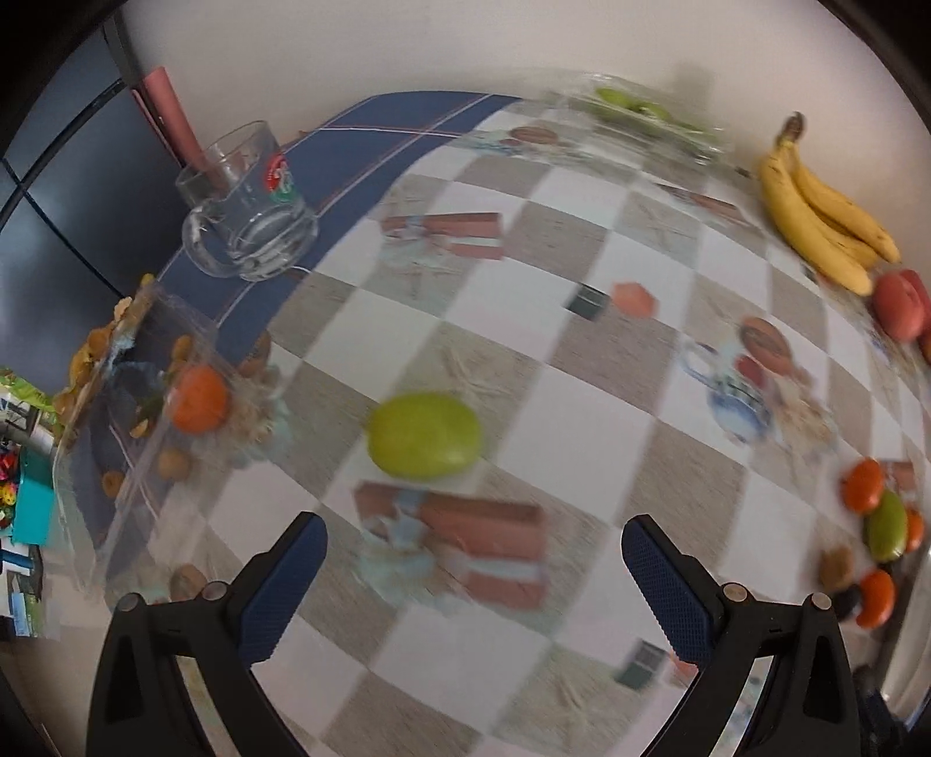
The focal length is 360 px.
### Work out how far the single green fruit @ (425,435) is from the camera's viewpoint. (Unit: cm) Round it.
14 centimeters

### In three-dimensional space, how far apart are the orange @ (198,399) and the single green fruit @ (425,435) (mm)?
147 millimeters

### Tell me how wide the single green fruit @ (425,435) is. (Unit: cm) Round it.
5 centimeters

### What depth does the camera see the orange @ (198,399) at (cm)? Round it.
17 centimeters

